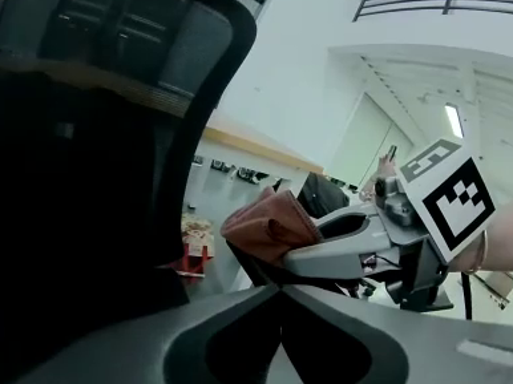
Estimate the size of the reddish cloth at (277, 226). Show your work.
Actual size ≈ 7.3 cm
Endpoints: (244, 251), (302, 209)
Apparent size = √((302 - 244)² + (251 - 209)²) = 72 px
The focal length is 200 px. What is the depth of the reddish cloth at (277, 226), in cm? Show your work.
Depth = focal length × actual size / apparent size = 200 × 7.3 / 72 = 20.3 cm
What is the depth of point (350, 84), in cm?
322.0
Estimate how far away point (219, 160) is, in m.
0.440
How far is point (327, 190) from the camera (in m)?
1.115
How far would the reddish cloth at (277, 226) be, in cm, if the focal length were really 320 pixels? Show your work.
Depth = focal length × actual size / apparent size = 320 × 7.3 / 72 = 32.4 cm
